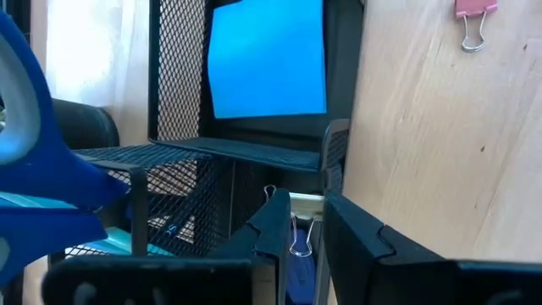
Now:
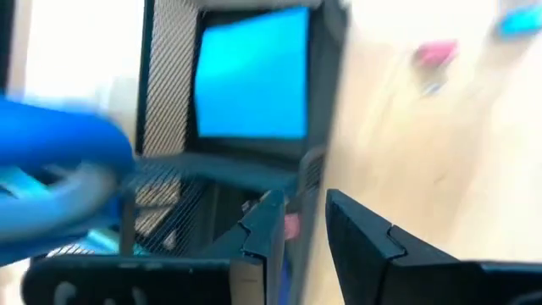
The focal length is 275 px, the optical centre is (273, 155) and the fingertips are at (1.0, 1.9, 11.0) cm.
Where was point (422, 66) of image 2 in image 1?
[461, 19]
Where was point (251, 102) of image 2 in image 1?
[265, 78]
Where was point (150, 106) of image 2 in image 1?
[162, 87]
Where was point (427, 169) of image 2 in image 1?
[465, 141]
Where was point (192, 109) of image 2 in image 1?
[206, 91]
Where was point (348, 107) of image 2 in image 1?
[374, 76]
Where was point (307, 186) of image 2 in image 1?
[330, 165]
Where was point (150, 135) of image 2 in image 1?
[163, 120]
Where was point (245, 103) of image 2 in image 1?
[259, 81]
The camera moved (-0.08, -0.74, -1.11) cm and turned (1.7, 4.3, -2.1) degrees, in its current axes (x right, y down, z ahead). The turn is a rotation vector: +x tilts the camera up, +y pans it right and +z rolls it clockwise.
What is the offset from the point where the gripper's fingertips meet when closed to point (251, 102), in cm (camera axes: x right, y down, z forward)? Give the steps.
Same point in image 1: (265, 78)
Lens distortion: small
With the camera's turn undone = (265, 78) rotated by (-1.7, -4.3, 2.1) degrees = (247, 86)
Shift in y = 86 - 102 = -16 px
Pixels from centre = 86 - 155 = -69 px
Depth = (focal length * move down - pixels from centre * move ahead) / shift = (275 * (-0.74) - (-69) * (-1.11)) / (-16) = (-203.5 - 76.59) / (-16) = -280.09 / (-16) = 17.5 cm
Right of the camera = (x - centre x) * depth / focal length = (251 - 273) * 17.5 / 275 = -1.4 cm
Down from the camera = (y - centre y) * depth / focal length = (102 - 155) * 17.5 / 275 = -3.4 cm
From the fingertips = (right, down, depth) - fingertips = (-1.4, -3.4, 17.5) - (1.0, 1.9, 11.0) = (-2.4, -5.3, 6.5) cm
Between the fingers? no
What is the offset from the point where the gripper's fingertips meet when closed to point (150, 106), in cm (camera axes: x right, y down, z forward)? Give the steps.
Same point in image 1: (162, 87)
Lens distortion: small
With the camera's turn undone = (162, 87) rotated by (-1.7, -4.3, 2.1) degrees = (141, 89)
Shift in y = 89 - 106 = -17 px
Pixels from centre = 89 - 155 = -66 px
Depth = (focal length * move down - pixels from centre * move ahead) / shift = (275 * (-0.74) - (-66) * (-1.11)) / (-17) = (-203.5 - 73.26) / (-17) = -276.76 / (-17) = 16.3 cm
Right of the camera = (x - centre x) * depth / focal length = (150 - 273) * 16.3 / 275 = -7.3 cm
Down from the camera = (y - centre y) * depth / focal length = (106 - 155) * 16.3 / 275 = -2.9 cm
From the fingertips = (right, down, depth) - fingertips = (-7.3, -2.9, 16.3) - (1.0, 1.9, 11.0) = (-8.3, -4.8, 5.3) cm
Between the fingers? no
